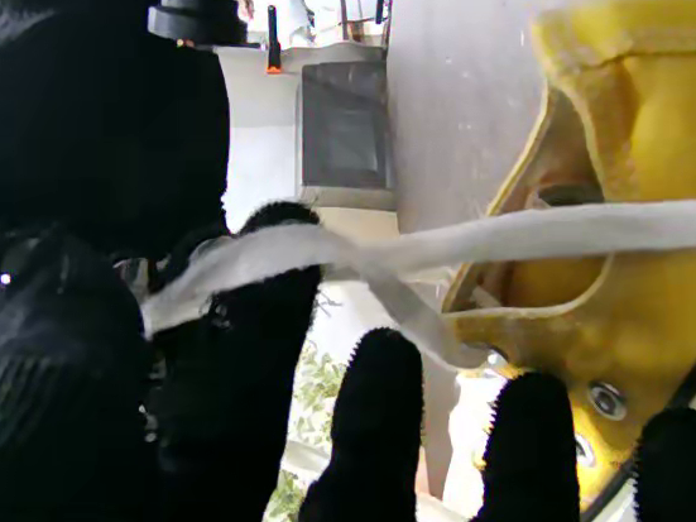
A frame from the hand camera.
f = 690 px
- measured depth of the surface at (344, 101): 896 millimeters
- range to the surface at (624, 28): 101 millimeters
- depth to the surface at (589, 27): 104 millimeters
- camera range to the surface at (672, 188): 104 millimeters
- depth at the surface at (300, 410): 626 millimeters
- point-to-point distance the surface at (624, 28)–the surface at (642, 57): 5 millimeters
